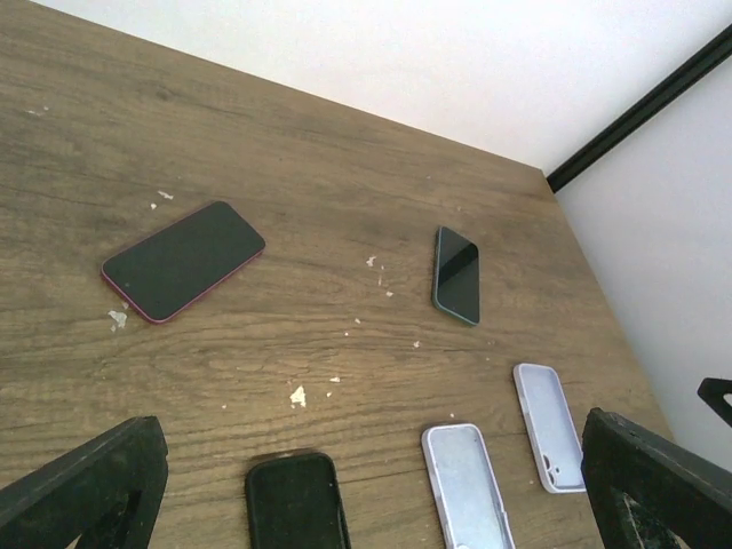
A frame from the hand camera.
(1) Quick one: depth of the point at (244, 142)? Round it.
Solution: Depth: 53cm.
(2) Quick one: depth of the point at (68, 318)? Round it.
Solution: Depth: 34cm.
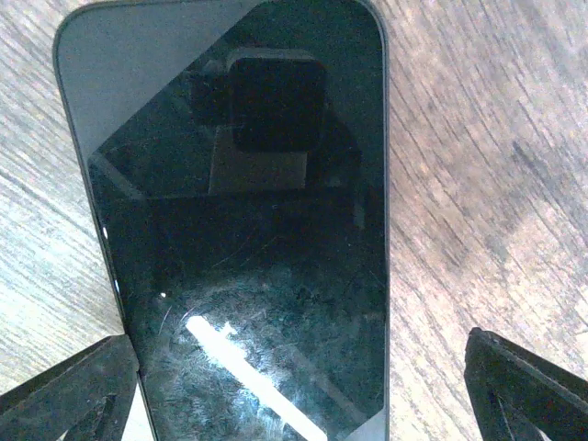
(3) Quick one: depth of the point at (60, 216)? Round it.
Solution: Depth: 9cm.
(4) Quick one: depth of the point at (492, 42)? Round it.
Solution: Depth: 9cm.
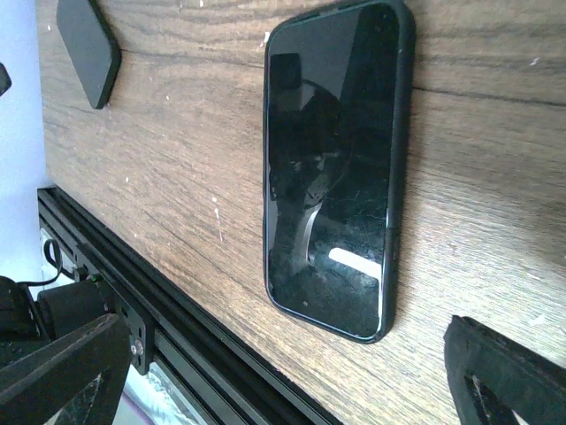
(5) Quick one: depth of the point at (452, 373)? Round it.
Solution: Depth: 9cm.
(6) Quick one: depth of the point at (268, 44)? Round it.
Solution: Depth: 17cm.
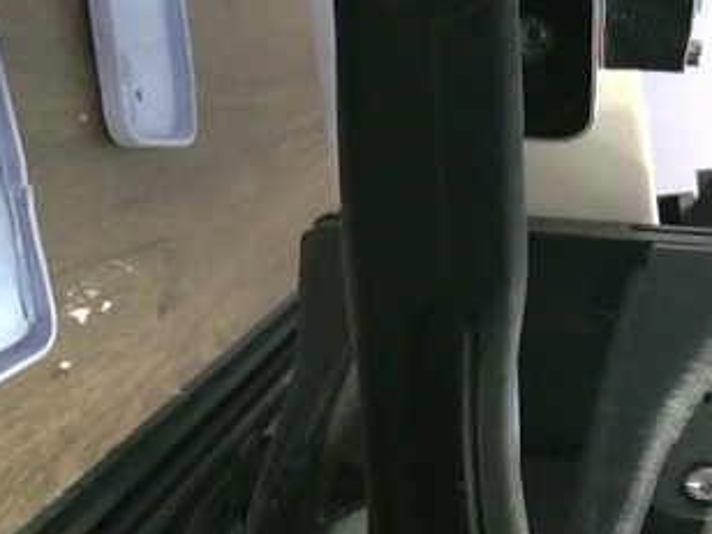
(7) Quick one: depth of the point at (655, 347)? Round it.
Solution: Depth: 14cm.
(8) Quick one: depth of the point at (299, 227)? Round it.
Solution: Depth: 67cm.
